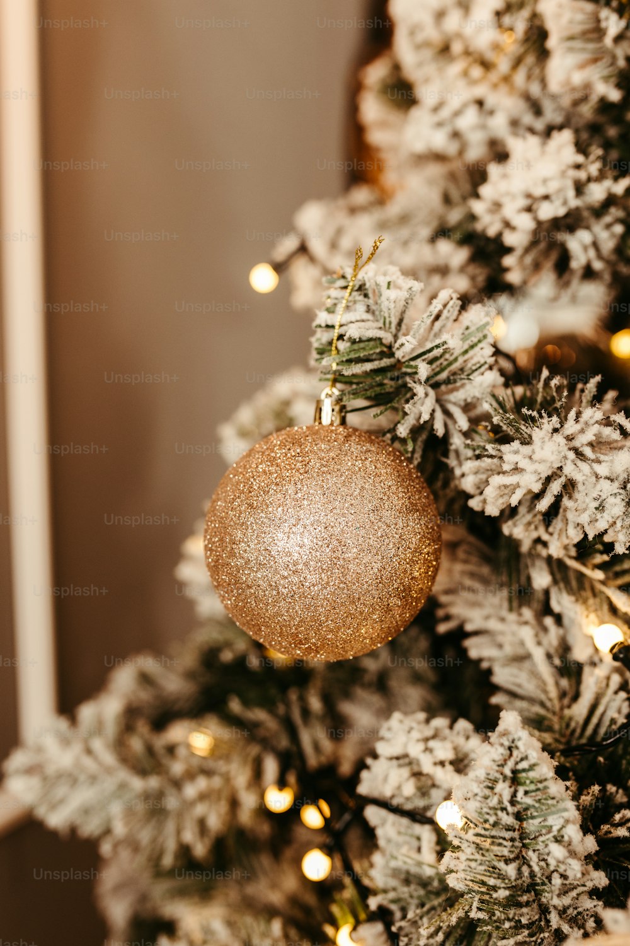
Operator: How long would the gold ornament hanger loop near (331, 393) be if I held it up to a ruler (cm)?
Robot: Along its longest axis, the gold ornament hanger loop near (331, 393) measures 7.0 cm.
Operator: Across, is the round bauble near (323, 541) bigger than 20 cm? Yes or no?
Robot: No.
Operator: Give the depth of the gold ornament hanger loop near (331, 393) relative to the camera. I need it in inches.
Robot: The depth of the gold ornament hanger loop near (331, 393) is 10.5 in.
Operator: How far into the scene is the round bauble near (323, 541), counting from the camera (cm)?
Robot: From where the picture was taken, the round bauble near (323, 541) is about 23.6 cm away.
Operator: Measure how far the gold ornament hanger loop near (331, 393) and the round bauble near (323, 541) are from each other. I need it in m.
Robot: The vector from the gold ornament hanger loop near (331, 393) to the round bauble near (323, 541) has a length of 0.059 m.
